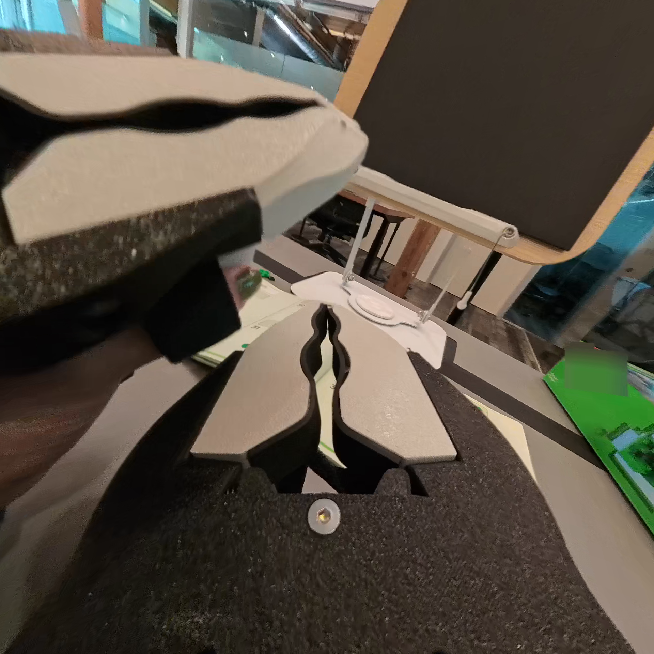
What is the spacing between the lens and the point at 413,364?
9.0 cm

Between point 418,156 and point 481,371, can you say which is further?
point 481,371

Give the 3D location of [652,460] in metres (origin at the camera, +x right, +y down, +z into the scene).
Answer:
(0.293, 0.121, 0.248)

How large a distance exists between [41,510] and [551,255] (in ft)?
1.393

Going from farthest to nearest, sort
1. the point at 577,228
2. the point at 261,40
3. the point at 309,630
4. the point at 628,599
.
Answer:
the point at 261,40 → the point at 577,228 → the point at 628,599 → the point at 309,630

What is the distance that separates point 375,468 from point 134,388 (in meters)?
0.176

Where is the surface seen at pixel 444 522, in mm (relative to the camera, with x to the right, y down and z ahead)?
(21, 35, 49)

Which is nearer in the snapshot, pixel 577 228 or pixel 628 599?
pixel 628 599

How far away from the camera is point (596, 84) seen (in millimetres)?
266

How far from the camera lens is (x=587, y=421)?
0.324m

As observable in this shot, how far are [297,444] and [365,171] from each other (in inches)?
13.42

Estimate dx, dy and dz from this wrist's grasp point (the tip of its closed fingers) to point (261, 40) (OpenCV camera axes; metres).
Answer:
(-0.903, -3.952, 3.653)

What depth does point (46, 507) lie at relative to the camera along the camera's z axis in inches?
4.65

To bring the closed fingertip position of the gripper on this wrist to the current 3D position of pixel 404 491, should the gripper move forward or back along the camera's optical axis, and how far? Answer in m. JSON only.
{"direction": "back", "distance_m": 0.087}

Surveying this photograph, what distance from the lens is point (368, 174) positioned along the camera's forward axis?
1.071ft

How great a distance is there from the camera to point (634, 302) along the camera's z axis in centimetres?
259.2

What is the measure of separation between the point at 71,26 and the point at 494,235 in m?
3.812

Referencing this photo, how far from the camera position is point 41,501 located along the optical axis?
11.9 centimetres

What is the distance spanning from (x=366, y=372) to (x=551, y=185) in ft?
1.086

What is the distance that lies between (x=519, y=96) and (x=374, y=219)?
12.017 feet

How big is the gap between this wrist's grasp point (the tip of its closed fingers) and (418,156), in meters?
0.280

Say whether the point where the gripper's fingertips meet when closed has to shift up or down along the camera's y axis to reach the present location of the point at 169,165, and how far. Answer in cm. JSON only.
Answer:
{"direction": "up", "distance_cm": 2.4}

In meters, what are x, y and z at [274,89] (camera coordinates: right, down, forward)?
(-0.015, -0.066, 0.076)

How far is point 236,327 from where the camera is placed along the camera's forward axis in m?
0.085

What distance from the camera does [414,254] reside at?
7.702ft

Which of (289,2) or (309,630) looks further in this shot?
(289,2)

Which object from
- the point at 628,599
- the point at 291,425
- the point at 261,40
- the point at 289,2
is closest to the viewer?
the point at 291,425
